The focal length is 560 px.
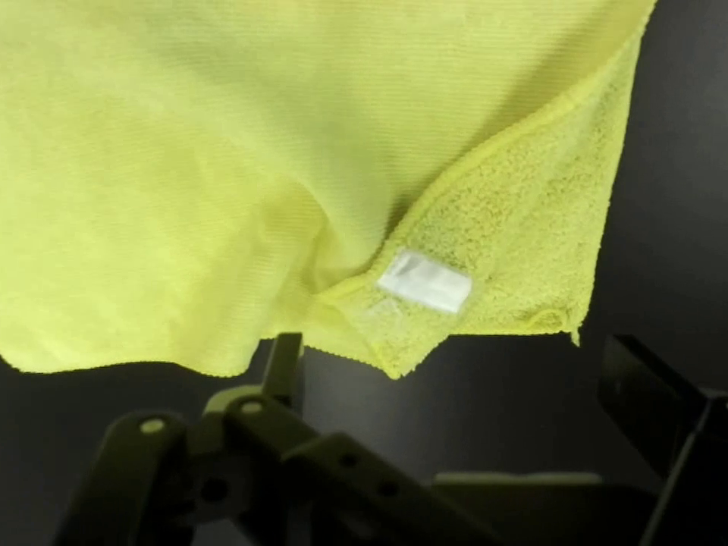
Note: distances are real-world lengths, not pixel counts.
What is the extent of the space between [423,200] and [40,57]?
0.145 meters

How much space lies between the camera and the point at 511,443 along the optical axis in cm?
29.1

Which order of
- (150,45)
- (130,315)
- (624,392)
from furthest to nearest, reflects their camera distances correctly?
(130,315), (150,45), (624,392)

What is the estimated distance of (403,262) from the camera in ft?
0.694

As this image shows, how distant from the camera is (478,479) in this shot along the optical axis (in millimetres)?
99

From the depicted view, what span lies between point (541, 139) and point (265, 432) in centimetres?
13.5

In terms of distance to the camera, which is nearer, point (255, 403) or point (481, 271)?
point (255, 403)

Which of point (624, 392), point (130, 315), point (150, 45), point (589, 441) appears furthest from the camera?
point (589, 441)

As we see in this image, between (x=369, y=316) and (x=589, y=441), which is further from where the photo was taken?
(x=589, y=441)

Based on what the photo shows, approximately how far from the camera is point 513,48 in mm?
180

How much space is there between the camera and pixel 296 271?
0.229 m

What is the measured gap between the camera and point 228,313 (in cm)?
22.8

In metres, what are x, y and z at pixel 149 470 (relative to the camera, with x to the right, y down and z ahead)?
(-0.037, 0.034, 0.094)

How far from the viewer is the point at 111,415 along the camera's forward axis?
0.300 metres

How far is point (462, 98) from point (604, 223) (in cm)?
7.6

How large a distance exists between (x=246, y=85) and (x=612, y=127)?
127mm

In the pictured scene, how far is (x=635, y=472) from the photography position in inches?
11.58

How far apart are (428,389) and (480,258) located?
0.297ft

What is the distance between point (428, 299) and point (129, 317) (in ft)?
0.450

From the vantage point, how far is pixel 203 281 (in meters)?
0.235

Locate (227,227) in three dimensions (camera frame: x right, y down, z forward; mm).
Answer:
(-55, -19, 224)

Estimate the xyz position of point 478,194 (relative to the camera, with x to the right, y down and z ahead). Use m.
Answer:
(0.041, -0.028, 0.200)

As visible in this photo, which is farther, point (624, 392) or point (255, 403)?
point (624, 392)
